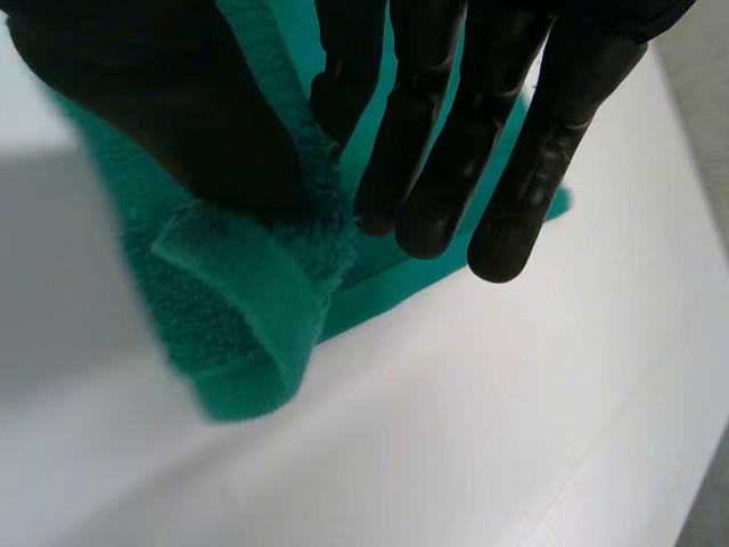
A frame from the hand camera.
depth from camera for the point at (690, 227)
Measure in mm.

510

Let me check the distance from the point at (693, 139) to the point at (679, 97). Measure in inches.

2.2

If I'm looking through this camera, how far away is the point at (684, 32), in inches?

20.9

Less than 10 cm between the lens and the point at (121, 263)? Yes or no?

no

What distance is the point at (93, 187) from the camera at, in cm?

16.7

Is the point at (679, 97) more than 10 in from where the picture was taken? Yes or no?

yes

